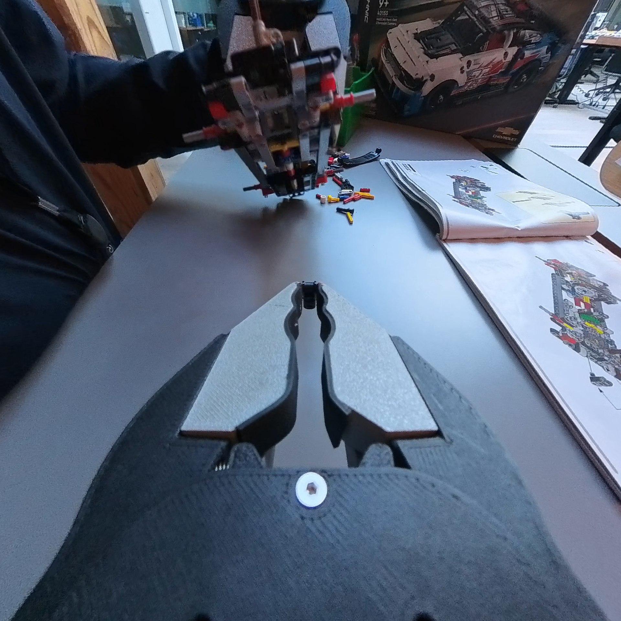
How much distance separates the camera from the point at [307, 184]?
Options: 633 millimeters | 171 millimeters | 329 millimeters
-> 329 millimeters
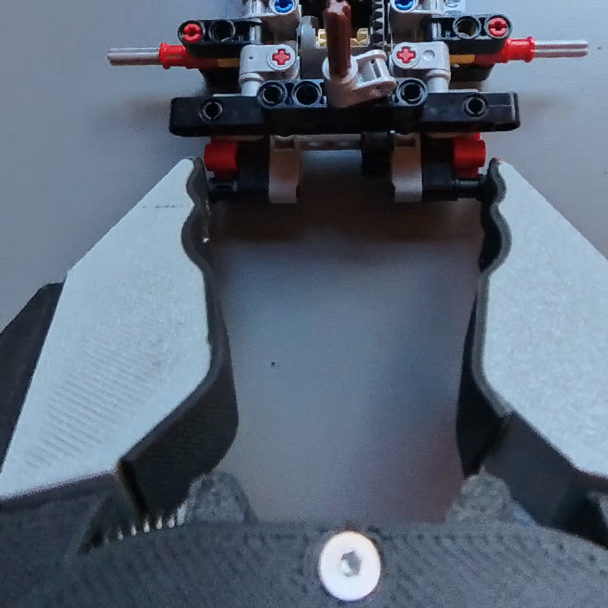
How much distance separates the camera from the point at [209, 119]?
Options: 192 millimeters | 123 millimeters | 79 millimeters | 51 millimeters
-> 123 millimeters
